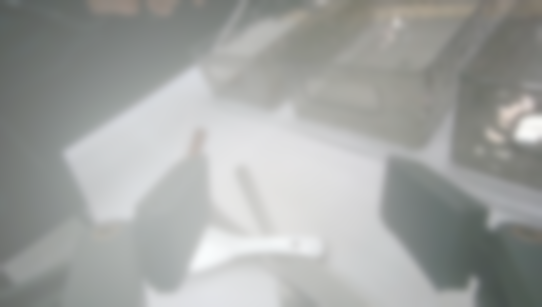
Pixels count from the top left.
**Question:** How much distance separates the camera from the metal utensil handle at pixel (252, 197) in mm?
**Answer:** 260

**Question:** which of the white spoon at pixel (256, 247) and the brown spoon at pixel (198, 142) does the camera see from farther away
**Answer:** brown spoon

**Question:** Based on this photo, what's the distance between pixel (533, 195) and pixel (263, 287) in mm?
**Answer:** 192

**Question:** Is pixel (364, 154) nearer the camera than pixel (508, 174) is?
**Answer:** no

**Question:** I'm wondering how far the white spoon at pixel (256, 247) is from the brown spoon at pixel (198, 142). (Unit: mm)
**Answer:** 200

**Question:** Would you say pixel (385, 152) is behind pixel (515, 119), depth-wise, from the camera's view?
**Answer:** yes

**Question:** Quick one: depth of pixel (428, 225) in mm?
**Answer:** 79

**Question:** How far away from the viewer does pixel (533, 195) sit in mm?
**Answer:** 183

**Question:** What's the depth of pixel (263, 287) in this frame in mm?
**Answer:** 198

